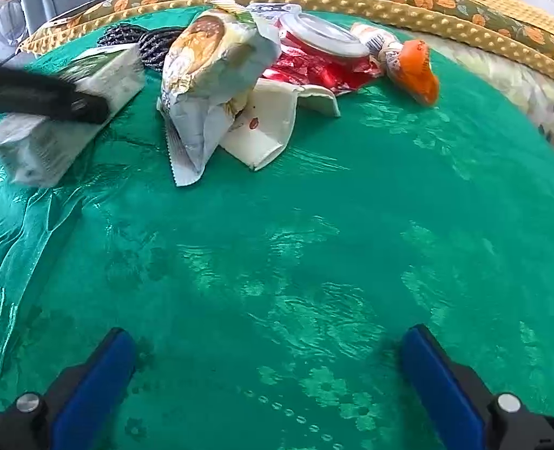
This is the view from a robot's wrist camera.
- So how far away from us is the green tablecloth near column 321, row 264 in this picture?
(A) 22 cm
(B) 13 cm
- B
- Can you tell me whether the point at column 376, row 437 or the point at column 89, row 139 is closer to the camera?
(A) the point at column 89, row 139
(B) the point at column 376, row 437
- B
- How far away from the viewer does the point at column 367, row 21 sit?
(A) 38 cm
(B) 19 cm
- A
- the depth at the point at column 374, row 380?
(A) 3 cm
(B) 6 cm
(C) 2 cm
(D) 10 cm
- D
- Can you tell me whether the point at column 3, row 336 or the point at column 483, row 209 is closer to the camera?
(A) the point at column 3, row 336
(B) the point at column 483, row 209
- A
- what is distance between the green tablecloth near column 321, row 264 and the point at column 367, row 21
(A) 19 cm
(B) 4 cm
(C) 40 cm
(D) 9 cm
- C
